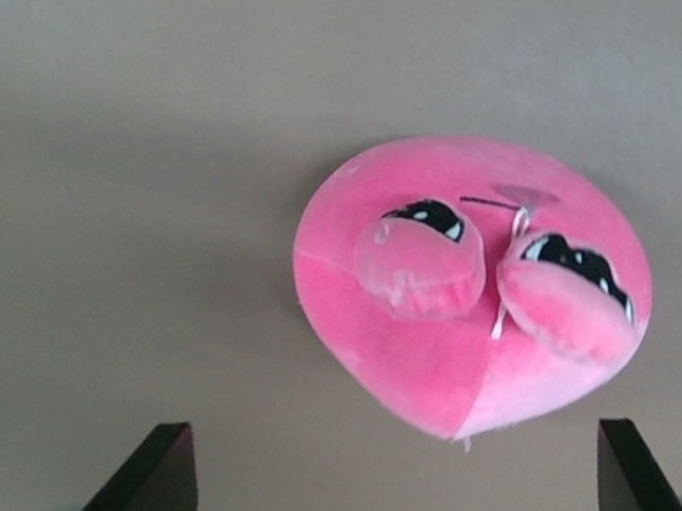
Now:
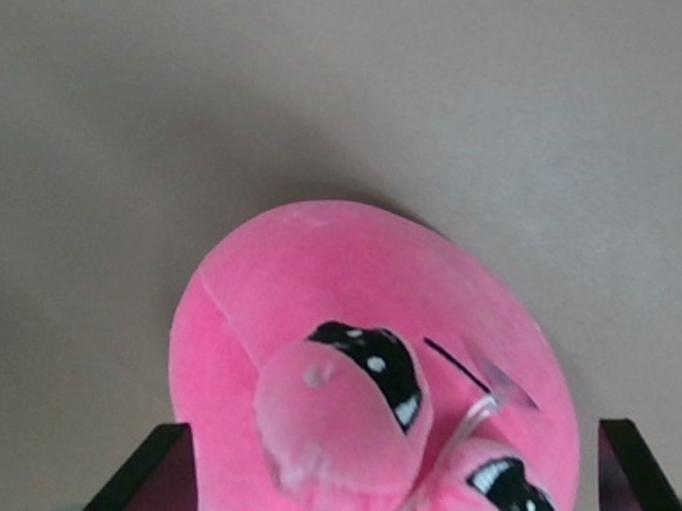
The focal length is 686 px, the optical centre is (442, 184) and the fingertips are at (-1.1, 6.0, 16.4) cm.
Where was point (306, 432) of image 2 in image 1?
[391, 267]
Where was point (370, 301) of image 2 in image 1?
[410, 194]
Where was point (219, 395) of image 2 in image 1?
[347, 310]
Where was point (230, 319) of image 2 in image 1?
[328, 260]
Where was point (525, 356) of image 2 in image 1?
[546, 179]
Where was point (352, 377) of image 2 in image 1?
[405, 226]
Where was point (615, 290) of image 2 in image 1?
[609, 106]
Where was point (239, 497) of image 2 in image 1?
[397, 366]
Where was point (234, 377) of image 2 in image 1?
[350, 293]
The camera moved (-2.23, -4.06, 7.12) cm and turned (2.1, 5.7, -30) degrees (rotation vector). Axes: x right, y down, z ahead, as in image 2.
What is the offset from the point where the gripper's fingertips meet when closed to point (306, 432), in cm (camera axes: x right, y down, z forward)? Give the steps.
Same point in image 1: (391, 267)
Lens distortion: small
Without the rotation = (391, 267) rotated by (-2.1, -5.7, 30) degrees = (282, 238)
Parallax in y = 238 - 432 = -194 px
Pixels from centre = 238 - 184 = 54 px
Depth = (focal length * move down - pixels from centre * move ahead) / parallax = (686 * (-4.06) - 54 * 7.12) / (-194) = (-2785.16 - 384.48) / (-194) = -3169.64 / (-194) = 16.3 cm
Right of the camera = (x - centre x) * depth / focal length = (306 - 442) * 16.3 / 686 = -3.2 cm
Down from the camera = (y - centre y) * depth / focal length = (432 - 184) * 16.3 / 686 = 5.9 cm
Offset = (right, down, depth) - fingertips = (-3.2, 5.9, 16.3) - (-1.1, 6.0, 16.4) = (-2.1, -0.1, -0.1) cm
Between the fingers? maybe
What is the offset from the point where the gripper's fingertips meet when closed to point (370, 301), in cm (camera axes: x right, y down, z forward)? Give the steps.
Same point in image 1: (410, 194)
Lens distortion: small
Without the rotation = (410, 194) rotated by (-2.1, -5.7, 30) degrees = (337, 183)
Parallax in y = 183 - 301 = -118 px
Pixels from centre = 183 - 184 = -1 px
Depth = (focal length * move down - pixels from centre * move ahead) / parallax = (686 * (-4.06) - (-1) * 7.12) / (-118) = (-2785.16 - (-7.12)) / (-118) = -2778.04 / (-118) = 23.5 cm
Right of the camera = (x - centre x) * depth / focal length = (370 - 442) * 23.5 / 686 = -2.5 cm
Down from the camera = (y - centre y) * depth / focal length = (301 - 184) * 23.5 / 686 = 4.0 cm
Offset = (right, down, depth) - fingertips = (-2.5, 4.0, 23.5) - (-1.1, 6.0, 16.4) = (-1.4, -2.0, 7.1) cm
Between the fingers? no
